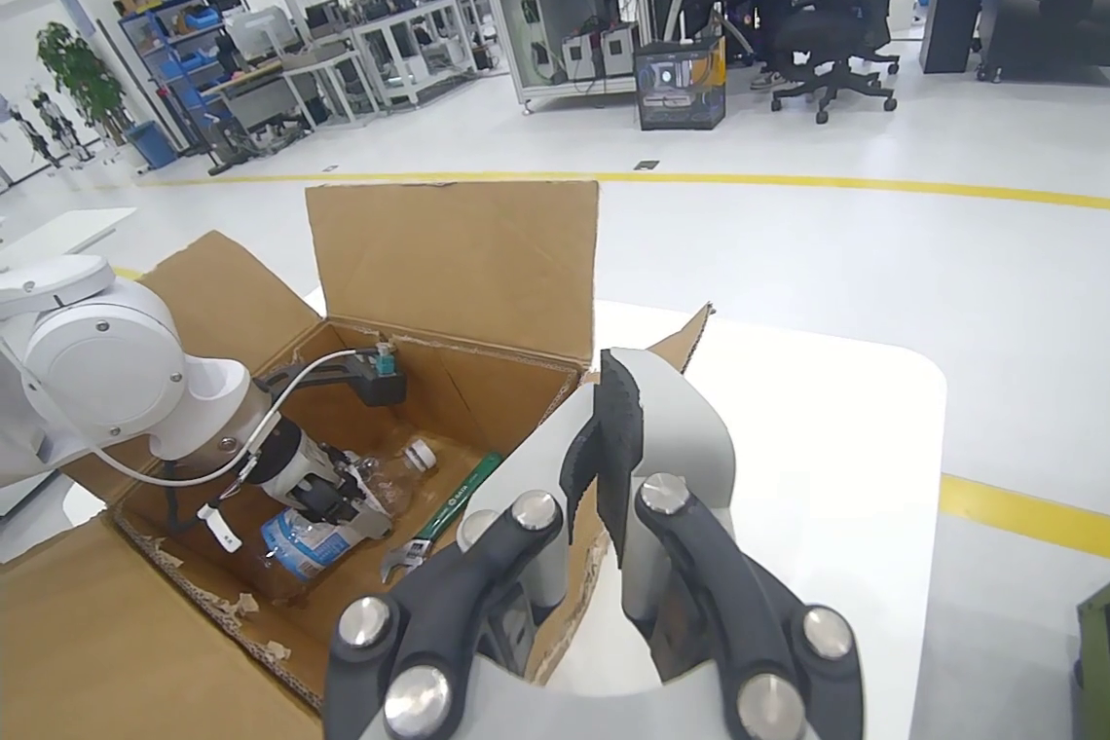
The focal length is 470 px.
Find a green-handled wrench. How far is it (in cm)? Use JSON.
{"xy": [439, 524], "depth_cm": 44.4}
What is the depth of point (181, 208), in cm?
366.8
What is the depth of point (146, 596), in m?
0.261
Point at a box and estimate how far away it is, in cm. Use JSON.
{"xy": [682, 82], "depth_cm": 253.5}
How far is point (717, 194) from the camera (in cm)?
205.6
